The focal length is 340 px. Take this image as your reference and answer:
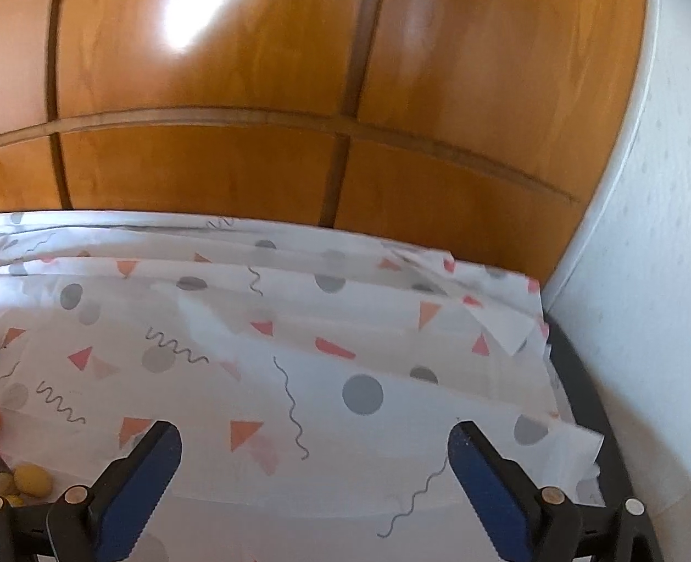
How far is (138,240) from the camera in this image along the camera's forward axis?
0.34m

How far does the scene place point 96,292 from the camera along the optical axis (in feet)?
0.90

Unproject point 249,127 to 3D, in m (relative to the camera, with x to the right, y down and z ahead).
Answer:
(-0.104, -0.177, 0.345)

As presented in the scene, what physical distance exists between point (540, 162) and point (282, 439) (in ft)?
1.47

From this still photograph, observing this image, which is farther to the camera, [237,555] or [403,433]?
[403,433]

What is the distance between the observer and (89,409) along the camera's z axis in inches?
7.52

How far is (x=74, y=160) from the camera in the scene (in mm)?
323

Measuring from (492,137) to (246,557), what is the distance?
1.557 feet

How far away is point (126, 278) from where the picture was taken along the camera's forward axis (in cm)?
28.4

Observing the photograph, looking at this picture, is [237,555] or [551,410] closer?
[237,555]

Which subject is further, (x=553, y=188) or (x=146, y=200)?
(x=553, y=188)

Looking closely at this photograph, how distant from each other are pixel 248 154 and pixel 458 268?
11.00 inches

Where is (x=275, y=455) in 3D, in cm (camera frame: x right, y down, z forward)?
(-4.7, 12.0, 20.8)

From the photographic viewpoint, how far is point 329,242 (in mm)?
416

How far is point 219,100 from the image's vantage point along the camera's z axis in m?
0.32

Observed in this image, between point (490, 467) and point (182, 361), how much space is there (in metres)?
0.25

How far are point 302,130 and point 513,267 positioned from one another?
0.36 metres

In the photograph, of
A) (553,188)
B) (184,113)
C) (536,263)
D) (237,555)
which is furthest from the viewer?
(536,263)

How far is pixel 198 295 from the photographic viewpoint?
29.3 centimetres

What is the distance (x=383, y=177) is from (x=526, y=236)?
236mm

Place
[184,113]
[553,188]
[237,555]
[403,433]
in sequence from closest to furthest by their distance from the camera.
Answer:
[237,555]
[403,433]
[184,113]
[553,188]

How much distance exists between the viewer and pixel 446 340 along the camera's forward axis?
1.087 feet

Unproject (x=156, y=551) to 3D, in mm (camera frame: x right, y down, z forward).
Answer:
(-111, 160, 130)
